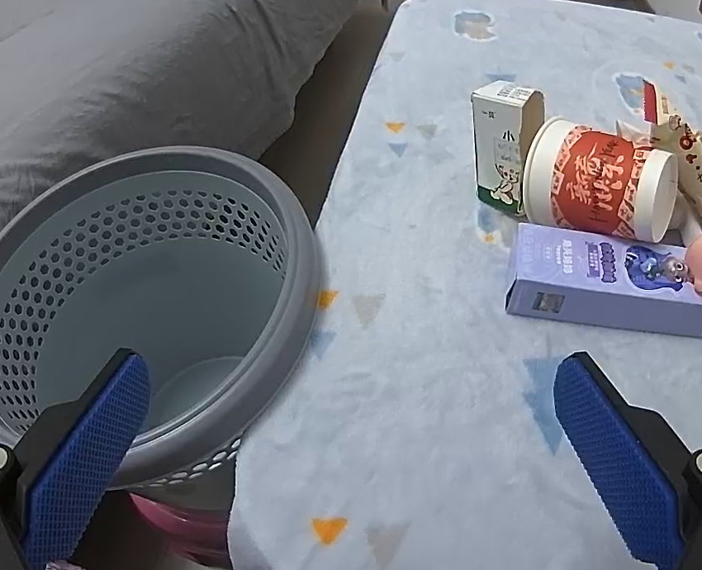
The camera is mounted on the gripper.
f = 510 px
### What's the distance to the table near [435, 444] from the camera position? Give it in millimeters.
239 millimeters from the camera.

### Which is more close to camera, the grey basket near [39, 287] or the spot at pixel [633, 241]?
The spot at pixel [633, 241] sits closer.

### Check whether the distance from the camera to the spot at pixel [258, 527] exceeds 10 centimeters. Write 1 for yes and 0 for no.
1

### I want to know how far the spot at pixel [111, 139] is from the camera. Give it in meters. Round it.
0.48 meters, roughly.

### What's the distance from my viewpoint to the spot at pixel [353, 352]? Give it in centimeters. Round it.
Looks like 28 centimeters.

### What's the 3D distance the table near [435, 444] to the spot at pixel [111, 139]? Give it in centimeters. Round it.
I'd say 45 centimeters.

